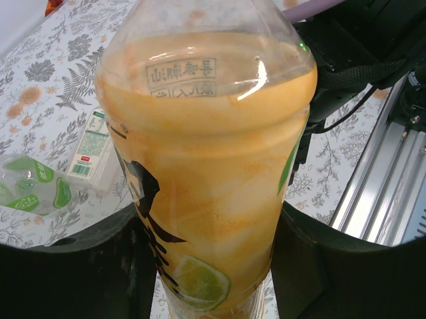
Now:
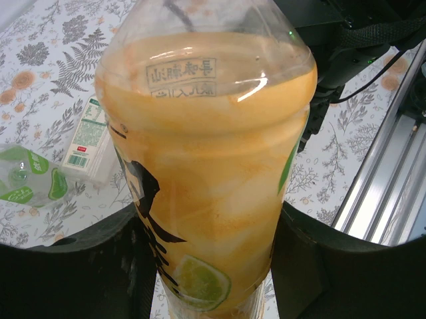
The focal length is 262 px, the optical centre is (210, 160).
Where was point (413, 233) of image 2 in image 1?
[406, 235]
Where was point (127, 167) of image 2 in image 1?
on the gripper
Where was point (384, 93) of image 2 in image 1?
[374, 101]
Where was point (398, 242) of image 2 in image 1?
[392, 244]
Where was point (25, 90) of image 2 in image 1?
[32, 104]
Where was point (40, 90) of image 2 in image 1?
[46, 104]
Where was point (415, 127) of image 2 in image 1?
[404, 133]
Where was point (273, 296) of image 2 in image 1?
[271, 298]
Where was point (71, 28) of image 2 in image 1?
[76, 46]
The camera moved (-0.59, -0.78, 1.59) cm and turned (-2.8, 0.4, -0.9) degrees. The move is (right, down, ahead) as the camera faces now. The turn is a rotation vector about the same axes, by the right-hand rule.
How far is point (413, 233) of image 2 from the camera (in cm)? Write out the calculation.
In image 1: (406, 235)
Lens distortion: small
Corrected for the turn = (406, 235) rotated by (2.8, -0.4, 0.9) degrees = (400, 224)
Parallax in x = 400 - 413 = -13 px
Pixels from centre = 400 - 210 = 190 px
Depth = (focal length · move right - pixels from centre · move ahead) / parallax = (262 · (-0.59) - 190 · 1.59) / (-13) = (-154.58 - 302.1) / (-13) = -456.68 / (-13) = 35.1 cm
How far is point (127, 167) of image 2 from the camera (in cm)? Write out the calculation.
In image 1: it moves with the camera, so can't triangulate
Depth ≈ 8.2 cm
